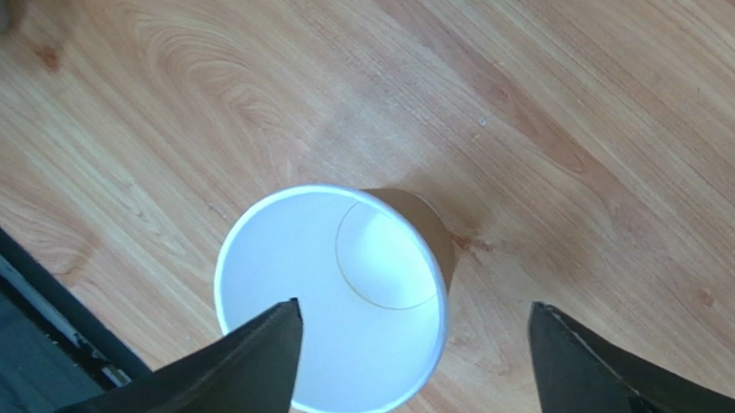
How far does the hand have to reach forward to get level with the cup seen at [342, 248]?
A: 9.5 cm B: 6.3 cm C: 14.2 cm
A
How far left/right must the TCP travel to sit in line with the cup seen at [342, 248]?
A: 3.8 cm to the left B: 3.8 cm to the right
A
